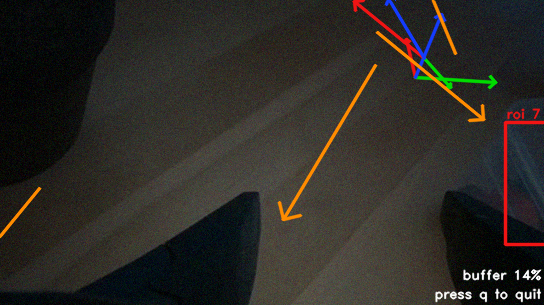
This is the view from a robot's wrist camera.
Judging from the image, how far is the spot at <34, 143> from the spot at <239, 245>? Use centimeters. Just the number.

13.9

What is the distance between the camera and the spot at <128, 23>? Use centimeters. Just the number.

28.9

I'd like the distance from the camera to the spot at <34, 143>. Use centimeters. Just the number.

19.1

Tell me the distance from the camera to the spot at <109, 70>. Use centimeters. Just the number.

26.5

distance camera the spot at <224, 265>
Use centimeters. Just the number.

8.4

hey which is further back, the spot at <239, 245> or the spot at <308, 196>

spot at <308, 196>

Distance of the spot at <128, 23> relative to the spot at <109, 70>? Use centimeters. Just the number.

4.4

